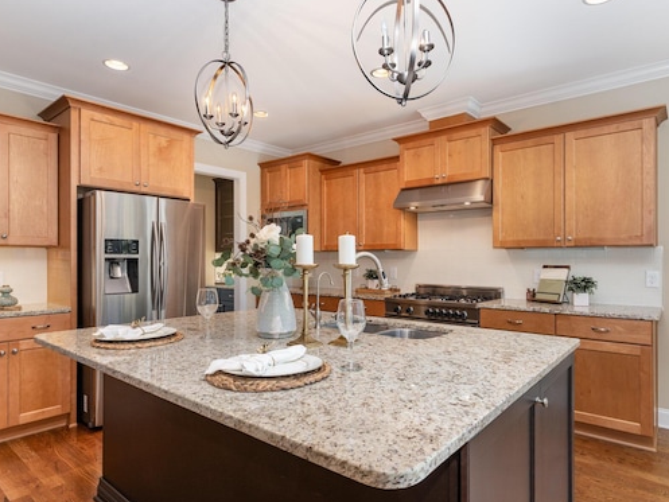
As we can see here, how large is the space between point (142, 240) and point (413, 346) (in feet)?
8.57

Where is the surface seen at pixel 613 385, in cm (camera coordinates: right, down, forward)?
(182, 88, 279)

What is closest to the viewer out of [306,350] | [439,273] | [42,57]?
[306,350]

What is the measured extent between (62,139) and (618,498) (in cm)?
428

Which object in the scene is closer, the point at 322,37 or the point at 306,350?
the point at 306,350

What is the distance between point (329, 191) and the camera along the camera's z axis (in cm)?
486

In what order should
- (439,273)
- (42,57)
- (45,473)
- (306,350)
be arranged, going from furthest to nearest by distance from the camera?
1. (439,273)
2. (42,57)
3. (45,473)
4. (306,350)

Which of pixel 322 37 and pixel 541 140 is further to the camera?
pixel 541 140

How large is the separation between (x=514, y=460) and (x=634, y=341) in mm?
1996

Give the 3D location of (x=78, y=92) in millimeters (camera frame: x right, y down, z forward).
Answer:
(-2091, -1301, 3765)

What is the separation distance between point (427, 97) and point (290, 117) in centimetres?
138

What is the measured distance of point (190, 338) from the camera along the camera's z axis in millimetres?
1899

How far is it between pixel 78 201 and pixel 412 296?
285cm

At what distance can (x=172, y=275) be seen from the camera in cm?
368

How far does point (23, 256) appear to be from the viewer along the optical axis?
358 cm

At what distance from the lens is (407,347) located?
1656mm

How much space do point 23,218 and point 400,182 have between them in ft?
9.95

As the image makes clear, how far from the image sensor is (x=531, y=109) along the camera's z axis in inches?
147

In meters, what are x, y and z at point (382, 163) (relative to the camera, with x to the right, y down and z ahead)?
(0.49, -0.86, 4.39)

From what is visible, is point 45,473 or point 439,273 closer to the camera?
point 45,473

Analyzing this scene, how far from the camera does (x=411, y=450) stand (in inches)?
30.5

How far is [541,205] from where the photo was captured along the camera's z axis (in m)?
3.37

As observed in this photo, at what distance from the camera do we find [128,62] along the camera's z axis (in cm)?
321
